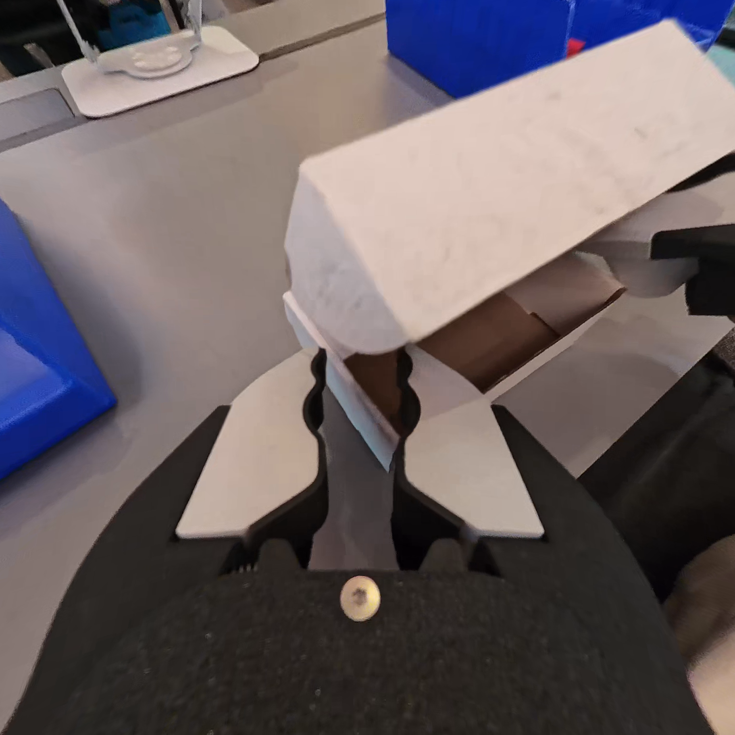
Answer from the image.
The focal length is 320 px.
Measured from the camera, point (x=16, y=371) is 22.1 centimeters away.
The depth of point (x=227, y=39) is 46.2 centimeters.
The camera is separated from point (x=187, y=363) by 22.3 centimeters.
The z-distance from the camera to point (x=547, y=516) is 6.4 centimeters.
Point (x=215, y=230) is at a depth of 28.6 centimeters.
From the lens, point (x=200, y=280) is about 25.9 centimeters away.
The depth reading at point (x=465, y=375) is 19.4 centimeters.
